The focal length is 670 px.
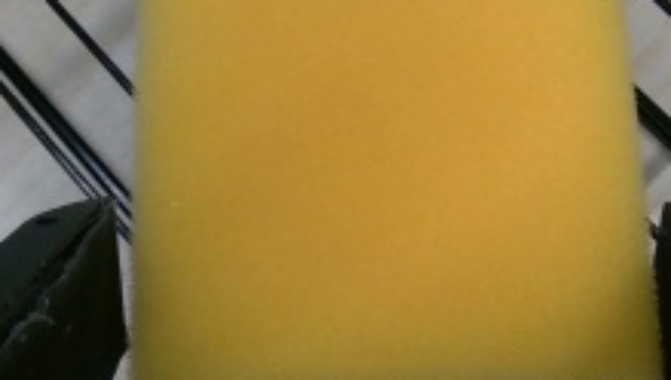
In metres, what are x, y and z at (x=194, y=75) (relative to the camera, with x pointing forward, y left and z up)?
(0.085, 0.018, 0.015)

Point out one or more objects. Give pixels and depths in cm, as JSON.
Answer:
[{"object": "yellow sponge", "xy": [387, 111], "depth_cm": 8.4}]

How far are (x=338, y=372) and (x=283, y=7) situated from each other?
46mm

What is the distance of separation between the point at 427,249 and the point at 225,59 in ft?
0.115

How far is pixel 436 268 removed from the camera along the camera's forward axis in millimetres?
82

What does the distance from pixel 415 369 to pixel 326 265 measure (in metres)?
0.017

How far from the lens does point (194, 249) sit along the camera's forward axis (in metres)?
0.084

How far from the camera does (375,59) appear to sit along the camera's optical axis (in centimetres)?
8.5

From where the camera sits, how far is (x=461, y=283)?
0.268 ft

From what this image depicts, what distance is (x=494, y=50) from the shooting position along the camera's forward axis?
85 mm

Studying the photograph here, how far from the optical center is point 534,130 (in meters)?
0.084

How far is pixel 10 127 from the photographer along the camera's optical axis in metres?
0.159

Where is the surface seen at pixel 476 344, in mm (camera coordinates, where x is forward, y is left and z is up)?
(81, -17, -19)

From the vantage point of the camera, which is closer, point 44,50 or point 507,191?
point 507,191

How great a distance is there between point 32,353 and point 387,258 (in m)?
0.042

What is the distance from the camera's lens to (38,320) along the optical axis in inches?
2.81

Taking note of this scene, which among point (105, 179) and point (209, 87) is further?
point (105, 179)
